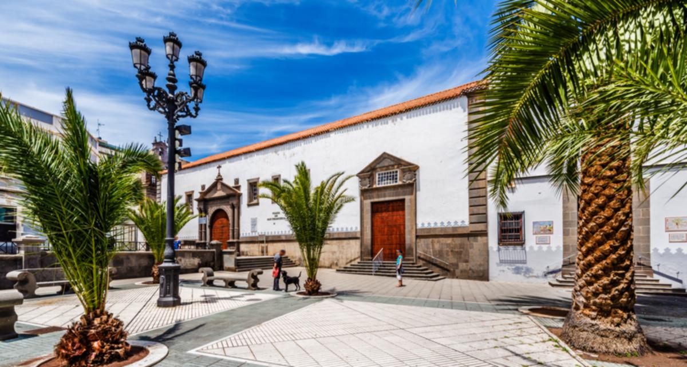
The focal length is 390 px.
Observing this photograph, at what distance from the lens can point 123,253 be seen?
55.5 ft

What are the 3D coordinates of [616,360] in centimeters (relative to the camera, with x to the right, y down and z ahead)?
(372, 241, 538)

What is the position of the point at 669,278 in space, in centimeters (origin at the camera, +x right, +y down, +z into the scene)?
(1040, 302, 1260)

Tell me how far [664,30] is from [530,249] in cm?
1327

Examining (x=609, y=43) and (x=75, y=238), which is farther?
(x=75, y=238)

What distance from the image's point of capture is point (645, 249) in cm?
1302

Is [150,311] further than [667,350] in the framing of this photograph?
Yes

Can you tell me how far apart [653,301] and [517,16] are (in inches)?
436

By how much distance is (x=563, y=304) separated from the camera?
9.88 meters

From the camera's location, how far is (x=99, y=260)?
5266mm

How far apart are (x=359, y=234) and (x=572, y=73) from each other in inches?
668

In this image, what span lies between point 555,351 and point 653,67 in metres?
4.54

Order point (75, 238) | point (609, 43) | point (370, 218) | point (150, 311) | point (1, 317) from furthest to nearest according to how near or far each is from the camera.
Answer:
point (370, 218), point (150, 311), point (1, 317), point (75, 238), point (609, 43)

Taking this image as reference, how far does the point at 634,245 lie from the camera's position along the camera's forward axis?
43.4ft

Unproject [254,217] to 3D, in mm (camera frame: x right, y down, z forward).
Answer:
(-5580, 2135, 24750)

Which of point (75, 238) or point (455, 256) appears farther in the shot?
point (455, 256)

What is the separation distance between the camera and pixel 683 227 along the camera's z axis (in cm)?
1253

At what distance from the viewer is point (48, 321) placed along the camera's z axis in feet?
26.2

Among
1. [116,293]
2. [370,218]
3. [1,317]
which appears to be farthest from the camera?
[370,218]

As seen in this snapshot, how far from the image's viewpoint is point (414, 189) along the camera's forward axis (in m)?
18.0

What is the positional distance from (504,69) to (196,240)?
2614 cm

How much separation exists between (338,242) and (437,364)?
50.5 feet

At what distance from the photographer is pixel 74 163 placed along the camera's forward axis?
5117mm
